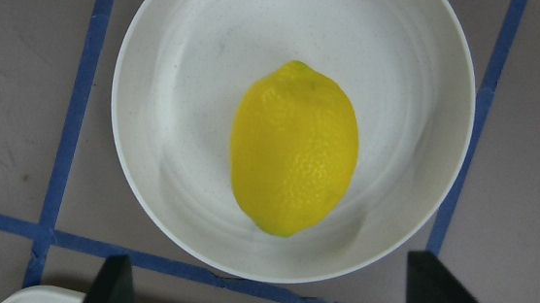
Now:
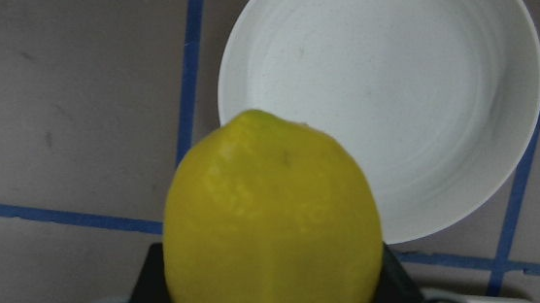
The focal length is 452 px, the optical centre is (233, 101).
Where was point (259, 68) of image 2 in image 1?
[171, 57]
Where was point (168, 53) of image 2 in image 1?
[70, 23]
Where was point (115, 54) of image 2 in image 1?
[7, 12]
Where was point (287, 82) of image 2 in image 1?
[201, 78]
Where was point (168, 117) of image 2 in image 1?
[57, 97]
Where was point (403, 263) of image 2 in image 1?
out of view
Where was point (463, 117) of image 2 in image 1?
[386, 152]
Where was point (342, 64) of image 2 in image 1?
[264, 70]
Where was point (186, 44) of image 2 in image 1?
[93, 15]
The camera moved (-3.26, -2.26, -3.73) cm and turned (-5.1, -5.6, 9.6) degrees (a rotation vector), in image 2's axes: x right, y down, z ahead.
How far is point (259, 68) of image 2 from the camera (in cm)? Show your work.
In image 1: (171, 57)
Lens distortion: small
With the camera's turn undone = (171, 57) rotated by (5.1, 5.6, -9.6) degrees = (205, 24)
Shift in x = 205 − 259 = -54 px
Pixels from centre = 205 − 233 = -28 px
Depth = (focal length × move right − pixels from centre × move ahead) ÷ shift = (452 × (-3.26) − (-28) × (-3.73)) ÷ (-54) = (-1473.52 − 104.44) ÷ (-54) = -1577.96 ÷ (-54) = 29.2 cm
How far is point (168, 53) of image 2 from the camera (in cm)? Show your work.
In image 1: (70, 23)
Lens distortion: small
With the camera's turn undone = (70, 23) rotated by (5.1, 5.6, -9.6) degrees = (102, 9)
Shift in x = 102 − 168 = -66 px
Pixels from centre = 102 − 233 = -131 px
Depth = (focal length × move right − pixels from centre × move ahead) ÷ shift = (452 × (-3.26) − (-131) × (-3.73)) ÷ (-66) = (-1473.52 − 488.63) ÷ (-66) = -1962.15 ÷ (-66) = 29.7 cm
